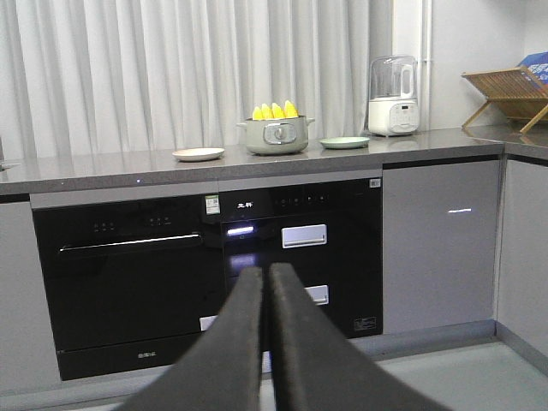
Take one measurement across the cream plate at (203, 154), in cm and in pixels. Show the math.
Real span ≈ 17.9 cm
Endpoints: (172, 154), (222, 154)
Span in pixels = 222 - 172 = 50 px
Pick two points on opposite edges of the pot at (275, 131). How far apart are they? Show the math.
Real span ≈ 12.2 cm
Endpoints: (275, 119), (277, 153)
Span in pixels = √((277 - 275)² + (153 - 119)²) = 34 px
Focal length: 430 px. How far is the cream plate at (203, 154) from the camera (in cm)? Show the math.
Distance = focal length × real span / span in pixels = 430 × 17.9 / 50 = 153.9 cm
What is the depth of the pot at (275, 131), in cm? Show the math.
Distance = focal length × real span / span in pixels = 430 × 12.2 / 34 = 154.3 cm
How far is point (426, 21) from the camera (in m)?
2.04
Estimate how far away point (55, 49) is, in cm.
184.4
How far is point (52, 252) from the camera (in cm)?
138.0
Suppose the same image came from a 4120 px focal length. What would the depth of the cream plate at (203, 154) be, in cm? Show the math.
Distance = focal length × real span / span in pixels = 4120 × 17.9 / 50 = 1475.0 cm
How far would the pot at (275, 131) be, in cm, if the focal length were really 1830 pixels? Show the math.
Distance = focal length × real span / span in pixels = 1830 × 12.2 / 34 = 656.6 cm
